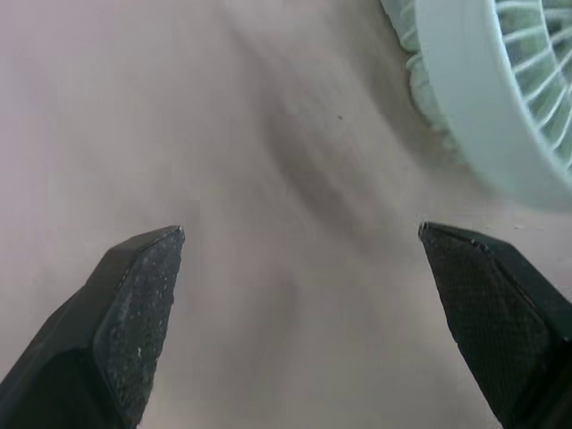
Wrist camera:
From the viewpoint of this photo, the spot at pixel 332,257 is 137 millimeters away.
The straight-line distance between the spot at pixel 332,257 and the spot at pixel 210,349 is 56 millimeters.
distance from the spot at pixel 276,225 to the spot at pixel 251,256 is roughly 16 millimeters
The spot at pixel 276,225 has a depth from the camera of 133 millimeters.
